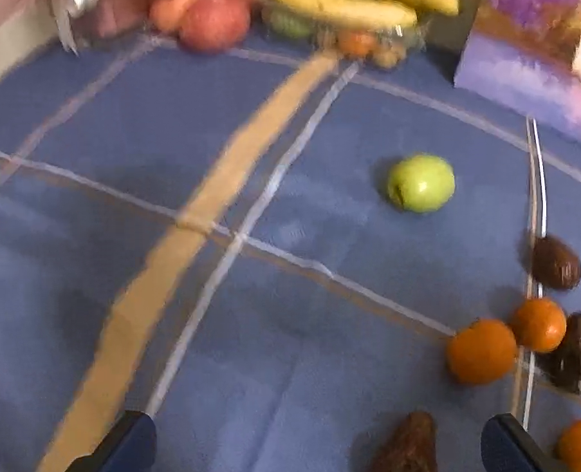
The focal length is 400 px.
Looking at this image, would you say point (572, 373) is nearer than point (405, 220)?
Yes

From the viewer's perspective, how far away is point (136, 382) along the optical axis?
190mm

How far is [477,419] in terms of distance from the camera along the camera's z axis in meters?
0.184

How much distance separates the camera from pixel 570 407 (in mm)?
186

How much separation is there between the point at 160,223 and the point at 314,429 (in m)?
0.162

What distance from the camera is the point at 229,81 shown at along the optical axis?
358 millimetres

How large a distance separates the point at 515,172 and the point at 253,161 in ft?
0.726

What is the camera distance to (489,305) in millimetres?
227

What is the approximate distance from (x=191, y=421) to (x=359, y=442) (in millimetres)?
87

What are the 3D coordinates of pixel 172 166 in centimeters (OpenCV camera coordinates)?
(-8.8, -5.4, 28.5)

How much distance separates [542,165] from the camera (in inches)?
12.38

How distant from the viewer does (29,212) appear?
0.848 ft

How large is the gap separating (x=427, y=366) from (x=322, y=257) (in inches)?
3.57

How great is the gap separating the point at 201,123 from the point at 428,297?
22.3 cm

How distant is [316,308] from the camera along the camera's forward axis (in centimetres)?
22.1

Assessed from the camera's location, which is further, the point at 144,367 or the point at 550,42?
the point at 550,42

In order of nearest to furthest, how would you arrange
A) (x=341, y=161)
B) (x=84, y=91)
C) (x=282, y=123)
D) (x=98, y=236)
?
(x=98, y=236) < (x=341, y=161) < (x=282, y=123) < (x=84, y=91)

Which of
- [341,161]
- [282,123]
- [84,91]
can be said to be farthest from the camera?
[84,91]

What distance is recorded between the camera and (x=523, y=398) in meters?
0.191

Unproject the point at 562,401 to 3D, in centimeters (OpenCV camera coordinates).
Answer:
(17.1, 9.8, 18.8)

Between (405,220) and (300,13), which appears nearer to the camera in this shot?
(405,220)

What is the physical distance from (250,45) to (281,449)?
40.1cm

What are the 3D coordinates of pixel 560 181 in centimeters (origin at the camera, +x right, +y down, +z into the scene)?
(24.7, -6.0, 30.4)
